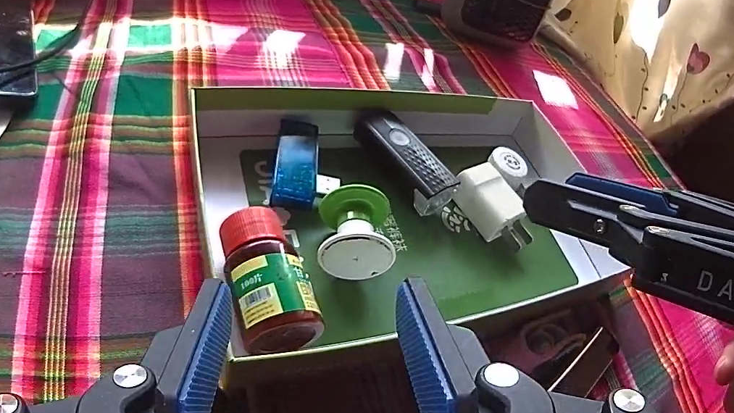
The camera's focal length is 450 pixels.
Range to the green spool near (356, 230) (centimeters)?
The green spool near (356, 230) sits about 18.5 cm away.
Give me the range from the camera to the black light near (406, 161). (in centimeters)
Looks like 23.9 cm.
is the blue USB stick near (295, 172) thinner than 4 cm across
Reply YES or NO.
YES.
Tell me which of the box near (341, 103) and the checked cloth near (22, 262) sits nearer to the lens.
Pretty sure it's the checked cloth.
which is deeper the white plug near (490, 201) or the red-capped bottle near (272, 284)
That would be the white plug.
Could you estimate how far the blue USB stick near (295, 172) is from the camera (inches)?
Roughly 8.9 in from the viewpoint.
